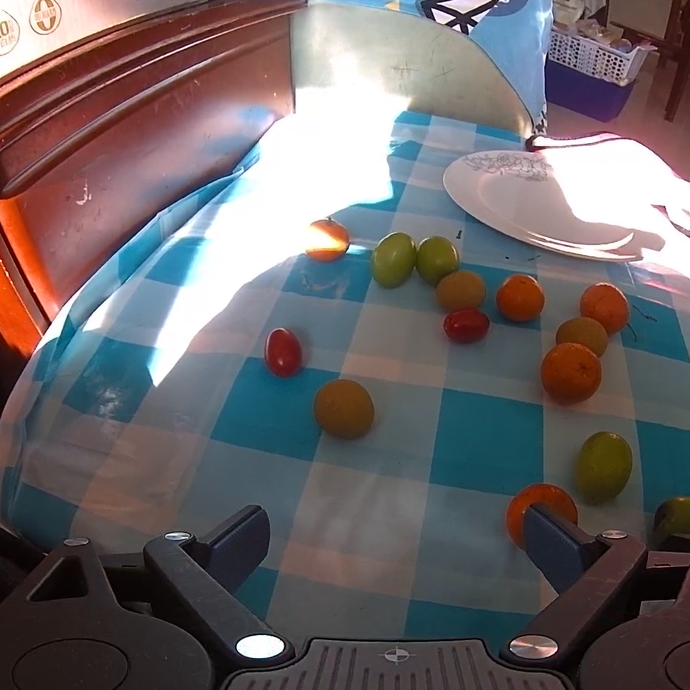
Operator: Suppose the green fruit @ (392, 261) gets towed away from the orange @ (604, 300). Which side of the green fruit @ (392, 261) is at the back, right or left?
[A] left
[B] right
Robot: [B] right
Operator: If a card slides sideways across the lens and the green fruit @ (392, 261) is still visible after the orange @ (604, 300) is hidden, which side did the card come from, left or right?
[A] left
[B] right
Robot: [B] right
